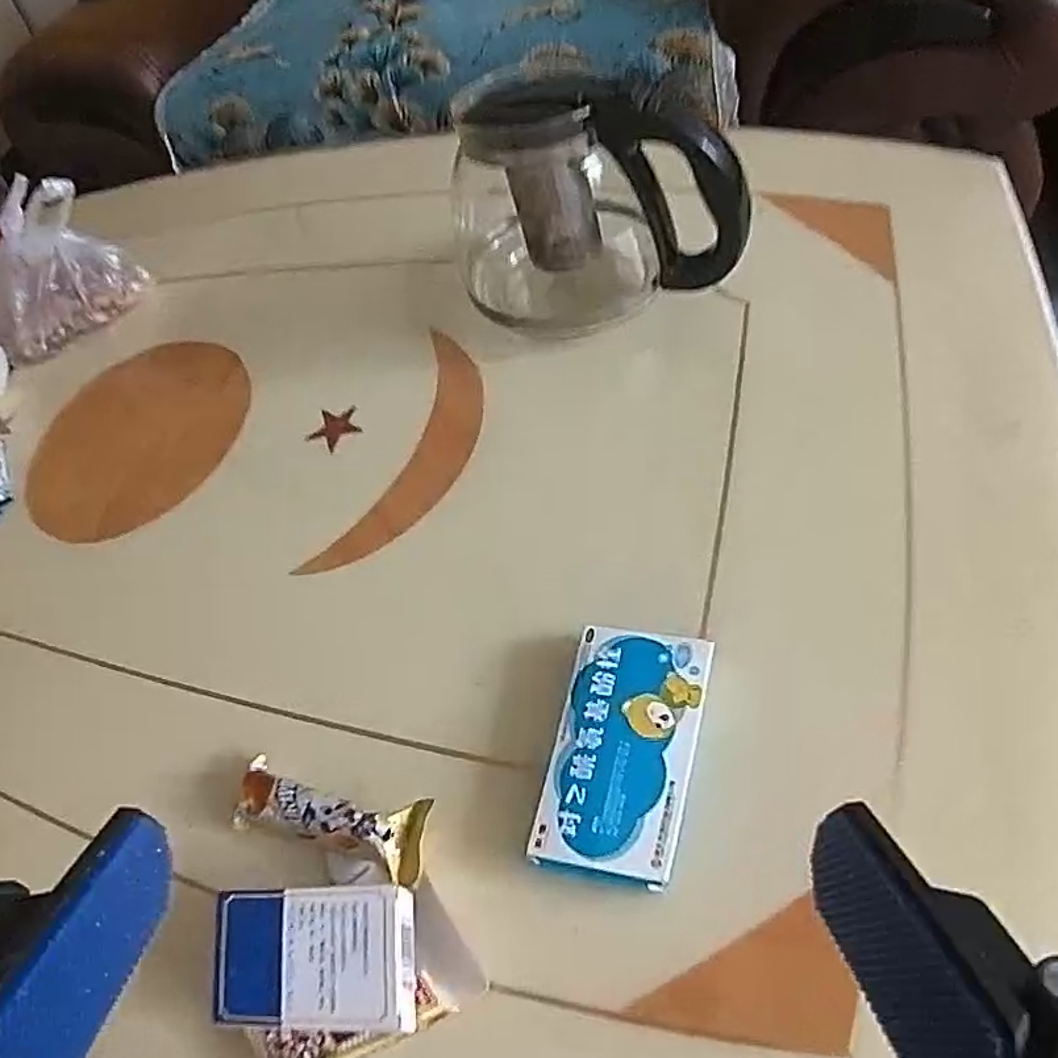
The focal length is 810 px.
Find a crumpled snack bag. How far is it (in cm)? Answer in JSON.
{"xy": [340, 1046], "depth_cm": 29.3}
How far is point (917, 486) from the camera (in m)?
0.387
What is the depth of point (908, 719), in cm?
33.0
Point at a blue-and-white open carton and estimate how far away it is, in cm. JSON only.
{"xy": [315, 954], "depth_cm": 29.7}
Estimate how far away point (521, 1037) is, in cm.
30.1
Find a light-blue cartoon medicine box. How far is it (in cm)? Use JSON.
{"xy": [620, 758], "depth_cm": 33.2}
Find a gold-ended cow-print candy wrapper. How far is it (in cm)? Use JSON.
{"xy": [334, 816], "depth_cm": 33.7}
